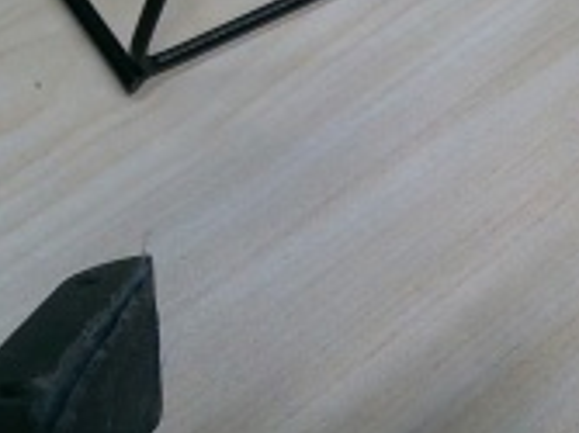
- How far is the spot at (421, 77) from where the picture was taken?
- approx. 6.6 inches
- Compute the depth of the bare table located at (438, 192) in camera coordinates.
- approx. 6.1 inches
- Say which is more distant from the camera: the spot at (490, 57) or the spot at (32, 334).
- the spot at (490, 57)
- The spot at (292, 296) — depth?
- approx. 5.6 inches
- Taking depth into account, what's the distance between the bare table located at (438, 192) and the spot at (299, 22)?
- approx. 2.0 inches
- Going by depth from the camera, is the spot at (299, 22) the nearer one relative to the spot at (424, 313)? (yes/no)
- no
